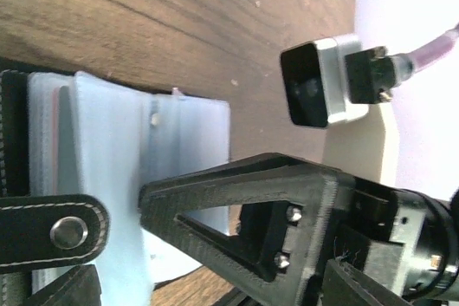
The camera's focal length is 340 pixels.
To bring the round snap to the middle of the view, should the viewport pan right or left?
Answer:
left
Suppose a robot drags the round snap a little to the left. Relative to the image, is that toward the centre or away from the centre?
Answer:
away from the centre
